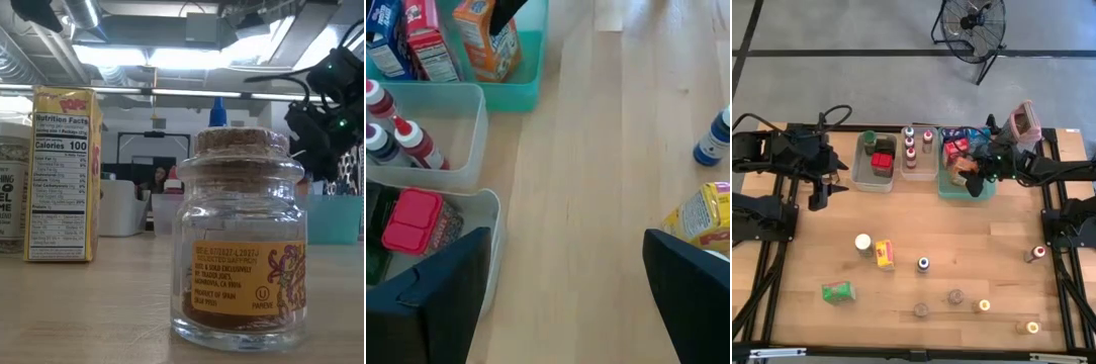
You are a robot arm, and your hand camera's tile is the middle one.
- Is the gap between the fingertips and the flat red box at (411, 218) smaller than 15 inches?
- yes
- Robot self-check: advance 20 inches in gripper direction; still short of the larger tub at (485, 218)?
- no
- lateral delta fingertips to the larger tub at (485, 218)
Report lengths in inches. No need to be exact. Reply in plain English.
- My estimate is 3 inches left.
